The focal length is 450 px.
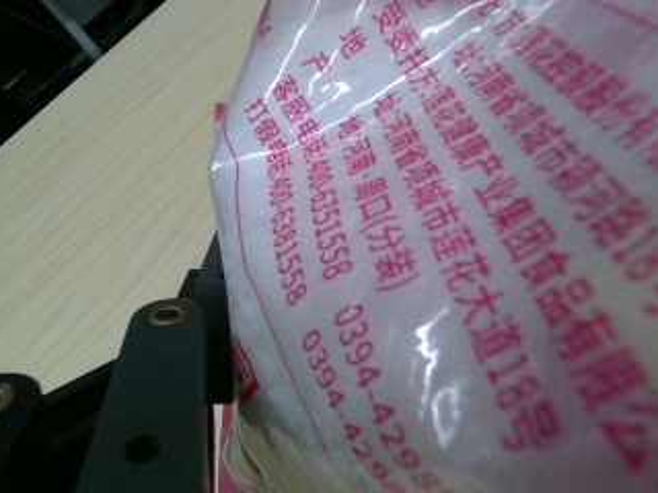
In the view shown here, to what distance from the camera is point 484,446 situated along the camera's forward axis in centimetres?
5.7

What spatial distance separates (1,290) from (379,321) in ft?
1.039

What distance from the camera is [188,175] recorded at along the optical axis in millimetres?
277

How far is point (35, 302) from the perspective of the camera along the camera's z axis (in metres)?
0.267

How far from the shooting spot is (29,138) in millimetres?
372

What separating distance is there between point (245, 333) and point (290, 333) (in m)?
0.011

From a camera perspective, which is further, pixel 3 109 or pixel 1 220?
pixel 3 109

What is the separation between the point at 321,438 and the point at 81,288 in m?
0.243

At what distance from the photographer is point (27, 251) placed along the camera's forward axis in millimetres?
295

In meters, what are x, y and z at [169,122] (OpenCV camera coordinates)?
(-0.114, -0.089, 0.312)

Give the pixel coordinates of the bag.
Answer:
(500, 204)

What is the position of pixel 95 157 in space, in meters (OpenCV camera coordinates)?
(-0.175, -0.067, 0.322)

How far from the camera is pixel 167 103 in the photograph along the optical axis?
0.324m

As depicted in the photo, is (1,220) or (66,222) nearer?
(66,222)

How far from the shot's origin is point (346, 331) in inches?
2.69

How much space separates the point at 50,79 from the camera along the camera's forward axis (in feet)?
5.792

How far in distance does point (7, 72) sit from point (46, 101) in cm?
18.9

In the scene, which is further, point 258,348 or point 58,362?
point 58,362
